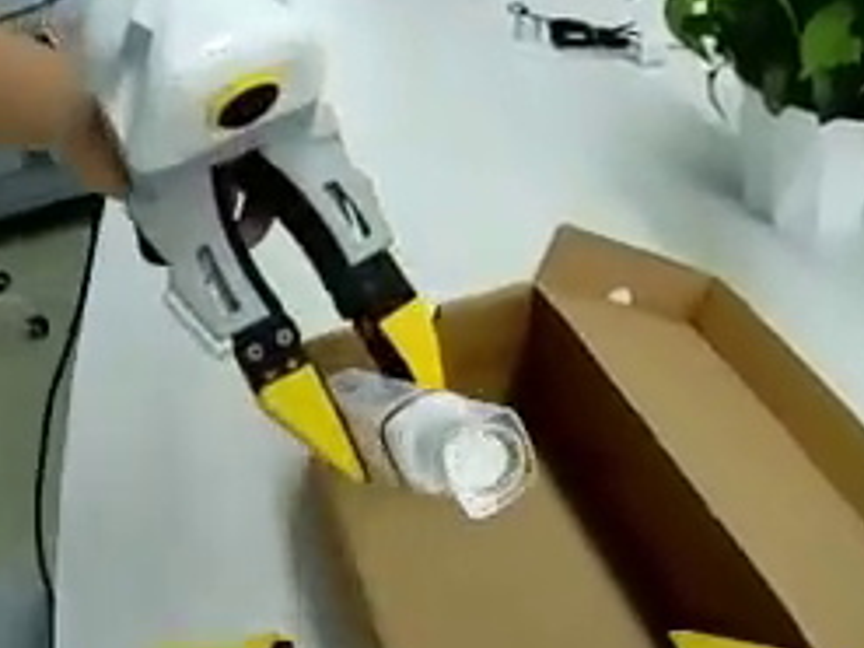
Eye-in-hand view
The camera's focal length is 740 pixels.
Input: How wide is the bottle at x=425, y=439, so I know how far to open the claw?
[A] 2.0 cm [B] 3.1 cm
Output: B
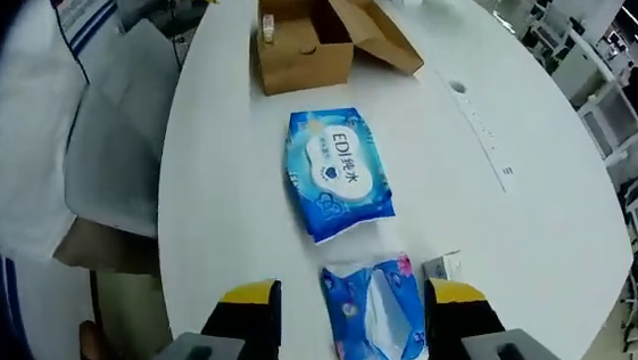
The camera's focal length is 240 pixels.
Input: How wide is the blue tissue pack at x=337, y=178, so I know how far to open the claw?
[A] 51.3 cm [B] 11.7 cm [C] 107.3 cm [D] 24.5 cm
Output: B
